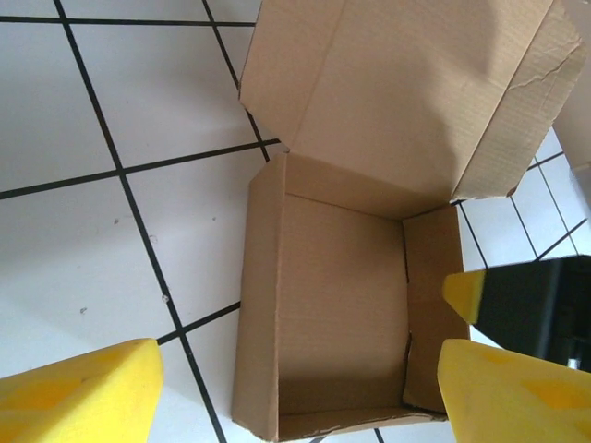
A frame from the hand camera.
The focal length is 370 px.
(1) How far forward, along the gripper's axis, is the lid at pixel (407, 84) from the tips of the jaws?
Solution: 15.1 cm
(2) Right or left: which way to slide the gripper toward the lid at pixel (407, 84)?
Solution: Right
(3) Along the tool's up/down axis, how far is the lid at pixel (407, 84) from the gripper's pointing line?
Solution: 5.1 cm up
